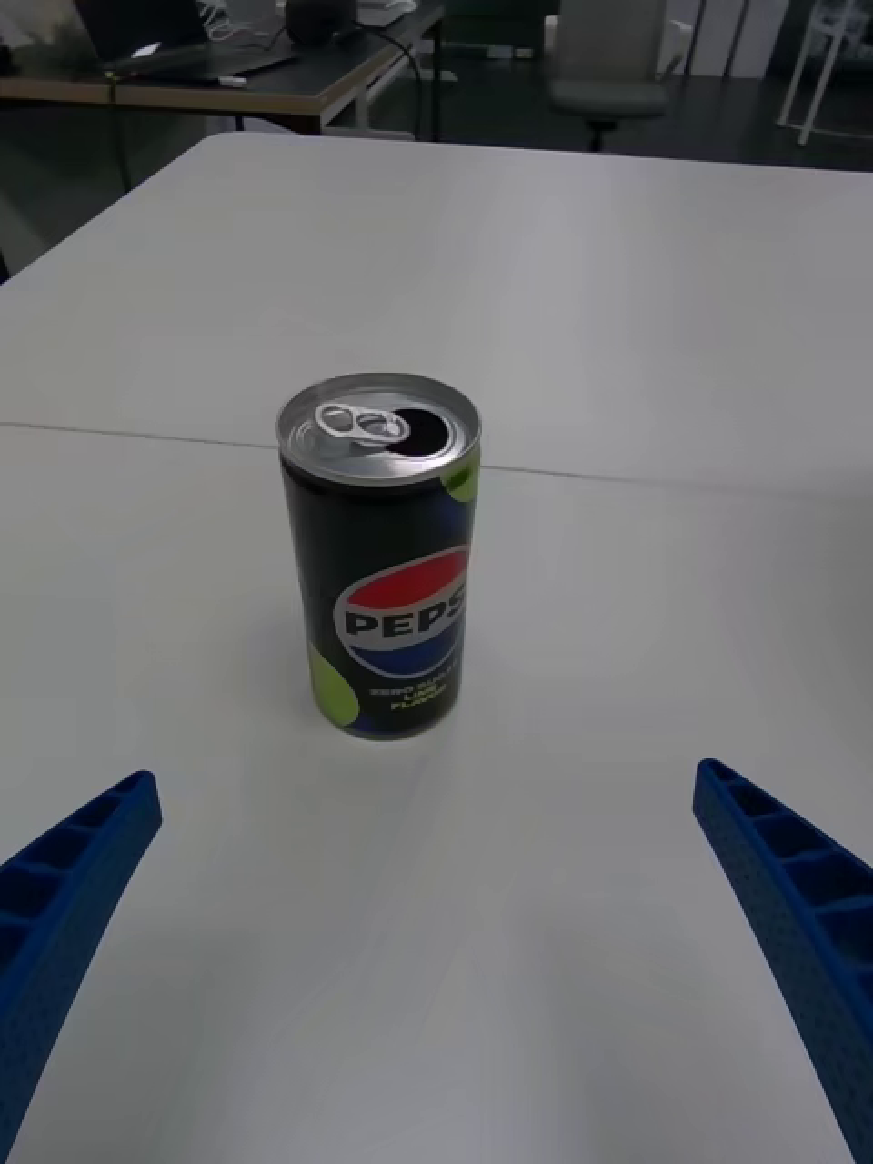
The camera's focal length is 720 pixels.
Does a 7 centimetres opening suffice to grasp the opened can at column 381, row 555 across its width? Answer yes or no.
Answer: yes
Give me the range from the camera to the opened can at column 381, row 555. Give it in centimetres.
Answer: ~17.9 centimetres
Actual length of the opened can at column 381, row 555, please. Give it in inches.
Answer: ~4.5 inches
